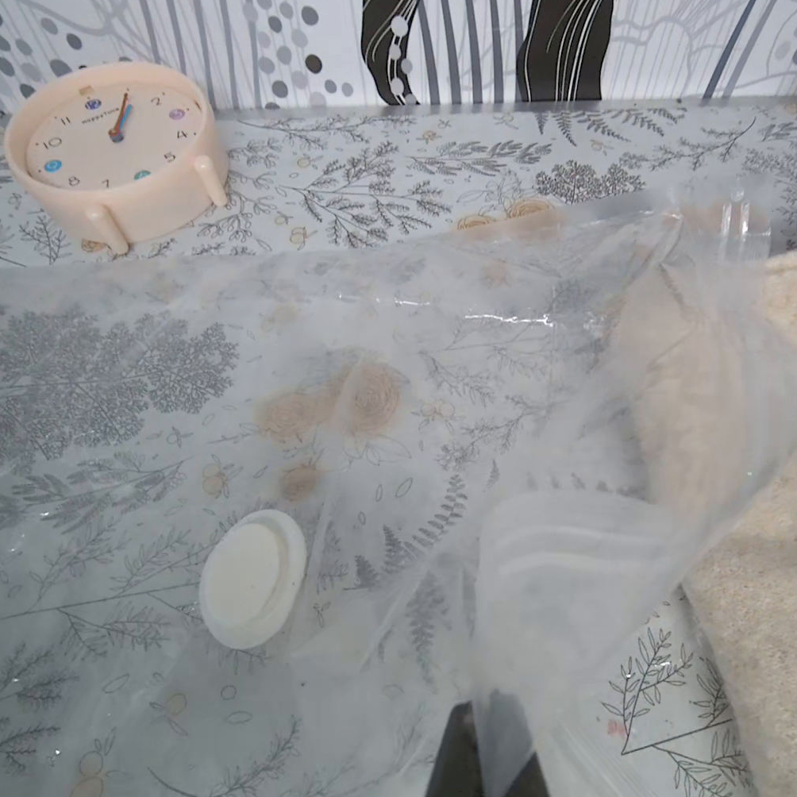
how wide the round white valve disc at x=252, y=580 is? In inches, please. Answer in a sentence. The breadth of the round white valve disc at x=252, y=580 is about 2.0 in.
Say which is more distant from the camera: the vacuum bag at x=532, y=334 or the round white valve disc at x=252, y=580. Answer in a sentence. Of the vacuum bag at x=532, y=334 and the round white valve disc at x=252, y=580, the one sitting further away is the vacuum bag.
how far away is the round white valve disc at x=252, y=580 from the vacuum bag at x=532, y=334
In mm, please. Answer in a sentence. The vacuum bag at x=532, y=334 and the round white valve disc at x=252, y=580 sit about 203 mm from each other.
